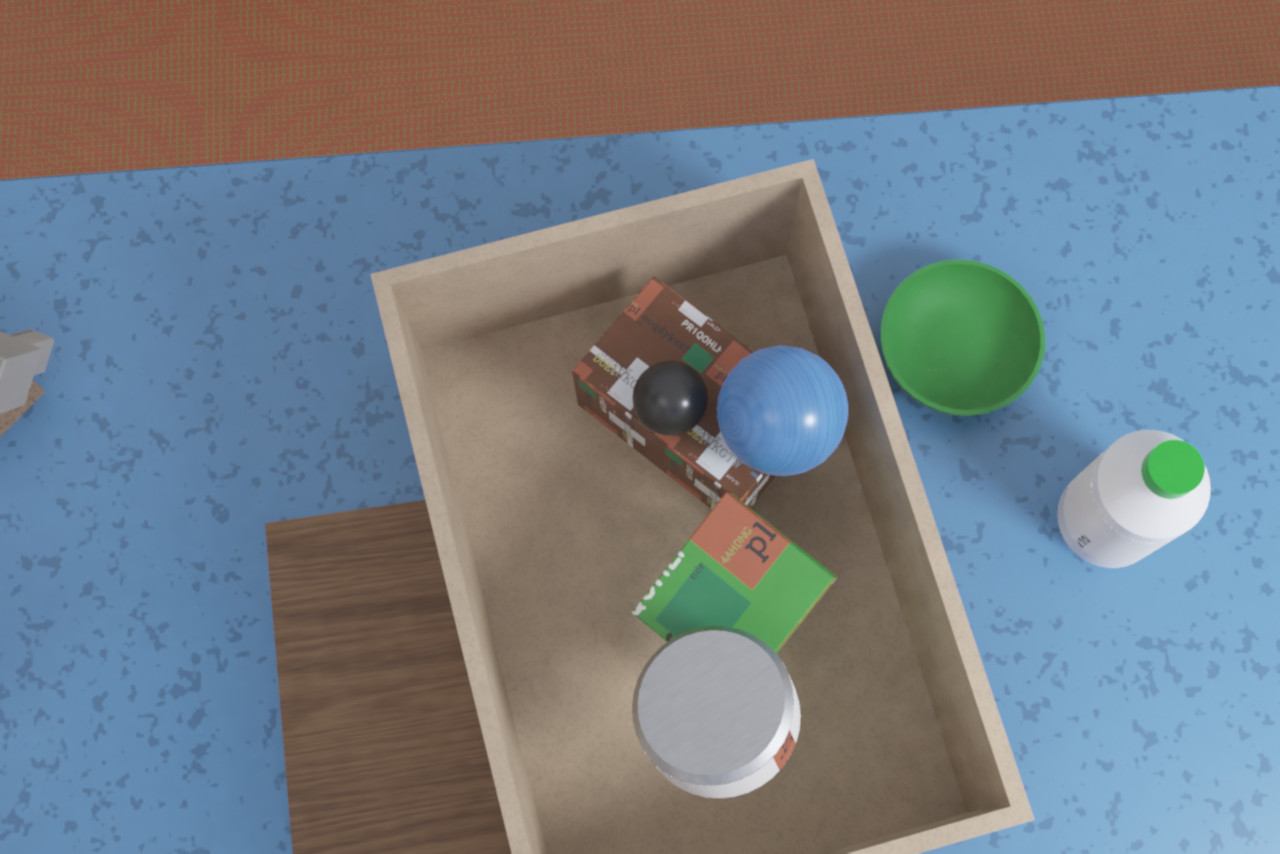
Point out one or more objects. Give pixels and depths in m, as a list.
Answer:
- bowl (962,337): 0.974 m
- ball (782,410): 0.815 m

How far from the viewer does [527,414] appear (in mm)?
963

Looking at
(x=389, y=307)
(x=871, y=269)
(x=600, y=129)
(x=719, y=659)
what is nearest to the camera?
(x=719, y=659)

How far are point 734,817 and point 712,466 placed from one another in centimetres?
20.6

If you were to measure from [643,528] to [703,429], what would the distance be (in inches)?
3.54

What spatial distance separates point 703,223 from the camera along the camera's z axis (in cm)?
90.1

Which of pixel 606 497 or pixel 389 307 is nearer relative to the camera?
pixel 389 307

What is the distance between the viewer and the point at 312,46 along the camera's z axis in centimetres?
188.8

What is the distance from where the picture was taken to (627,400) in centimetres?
89.1

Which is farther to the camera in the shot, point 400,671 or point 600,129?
point 600,129

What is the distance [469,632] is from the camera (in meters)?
0.809

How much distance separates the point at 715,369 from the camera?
89.5 cm

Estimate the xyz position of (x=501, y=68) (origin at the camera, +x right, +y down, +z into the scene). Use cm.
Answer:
(-16.9, -43.8, 187.7)

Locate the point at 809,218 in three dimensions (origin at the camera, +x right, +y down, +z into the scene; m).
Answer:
(0.098, -0.120, 0.888)

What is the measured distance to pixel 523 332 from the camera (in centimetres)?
97.7

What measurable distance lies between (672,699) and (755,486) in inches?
5.86

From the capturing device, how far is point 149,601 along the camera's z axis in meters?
0.939
